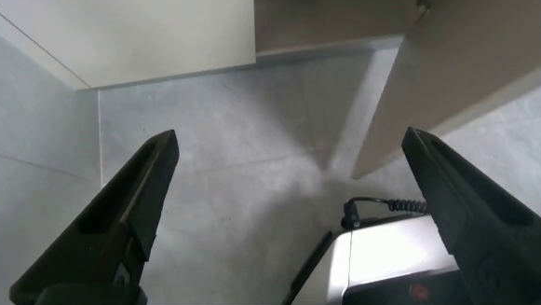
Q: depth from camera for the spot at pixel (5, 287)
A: 17.7in
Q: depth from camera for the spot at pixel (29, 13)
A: 18.5in
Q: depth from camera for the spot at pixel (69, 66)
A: 24.0in
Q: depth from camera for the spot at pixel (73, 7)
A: 18.8in
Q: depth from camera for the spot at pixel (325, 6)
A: 29.9in
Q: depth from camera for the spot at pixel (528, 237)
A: 2.9in
